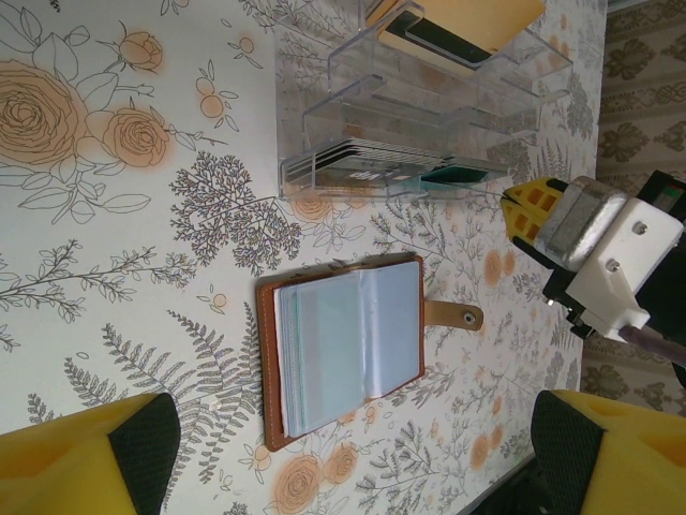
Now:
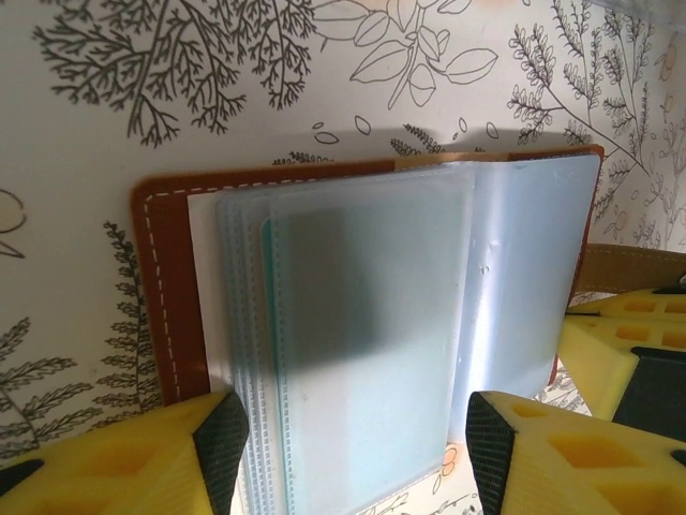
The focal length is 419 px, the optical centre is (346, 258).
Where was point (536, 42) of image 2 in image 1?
[381, 218]
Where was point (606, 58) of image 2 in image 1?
[414, 217]
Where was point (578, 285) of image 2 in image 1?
[425, 321]
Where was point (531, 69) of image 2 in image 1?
[380, 228]
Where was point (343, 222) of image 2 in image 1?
[316, 296]
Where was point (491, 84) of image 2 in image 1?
[364, 237]
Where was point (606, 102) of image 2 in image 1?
[419, 234]
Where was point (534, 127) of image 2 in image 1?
[386, 250]
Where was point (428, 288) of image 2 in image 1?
[348, 319]
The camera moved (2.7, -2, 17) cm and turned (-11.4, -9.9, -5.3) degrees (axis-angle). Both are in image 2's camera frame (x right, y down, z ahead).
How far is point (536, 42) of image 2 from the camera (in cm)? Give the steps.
Same point in image 1: (381, 218)
Lens distortion: small
With the camera's turn undone = (381, 218) rotated by (11.4, 9.9, 5.3) degrees = (467, 136)
Parallax in y = 136 - 42 = 94 px
Pixels from centre = 136 - 258 = -122 px
Depth = (focal length * move down - pixels from centre * move ahead) / parallax = (419 * (-2) - (-122) * 17) / 94 = (-838 - (-2074)) / 94 = 1236 / 94 = 13.1 cm
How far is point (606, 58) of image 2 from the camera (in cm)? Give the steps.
Same point in image 1: (414, 217)
Lens distortion: small
With the camera's turn undone = (414, 217) rotated by (11.4, 9.9, 5.3) degrees = (504, 137)
Parallax in x = 504 - 606 = -102 px
Pixels from centre = 504 - 346 = 158 px
Depth = (focal length * move right - pixels from centre * move ahead) / parallax = (419 * 2.7 - 158 * 17) / (-102) = (1131.3 - 2686) / (-102) = -1554.7 / (-102) = 15.2 cm
